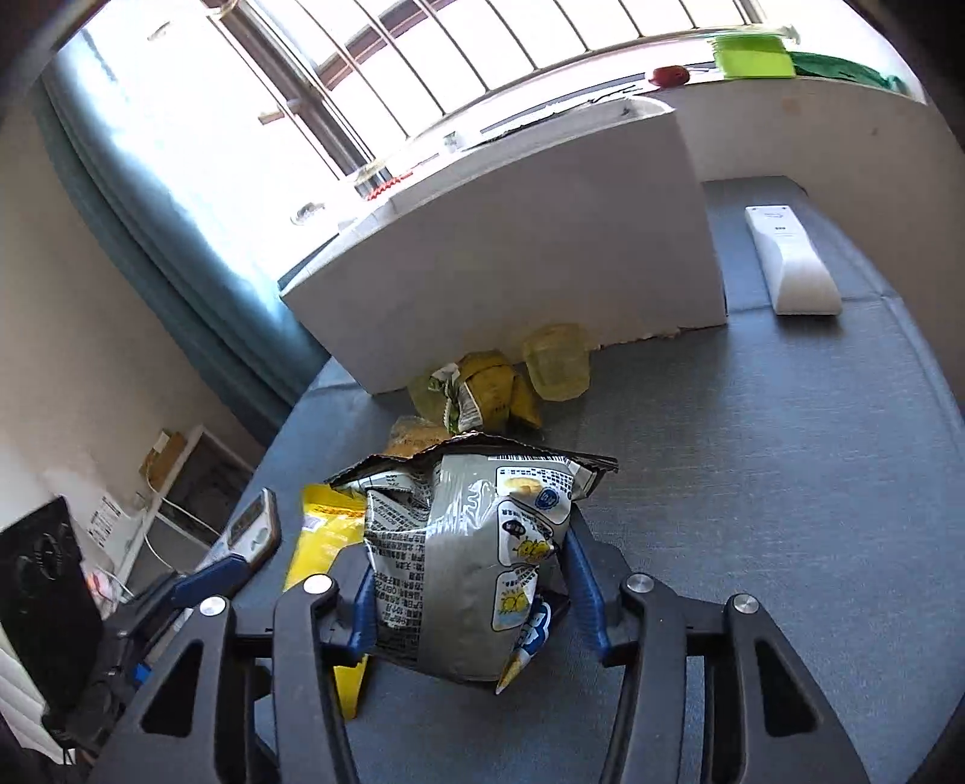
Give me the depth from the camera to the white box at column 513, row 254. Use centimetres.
Close to 17.8 centimetres.

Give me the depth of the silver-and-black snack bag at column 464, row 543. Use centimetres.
Close to 8.6 centimetres.

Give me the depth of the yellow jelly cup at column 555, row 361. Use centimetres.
Close to 18.7 centimetres.

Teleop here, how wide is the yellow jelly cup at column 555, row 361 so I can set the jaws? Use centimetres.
I'd put it at 3.5 centimetres.

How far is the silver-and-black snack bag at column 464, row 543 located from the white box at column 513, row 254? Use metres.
About 0.148 metres, straight-line.

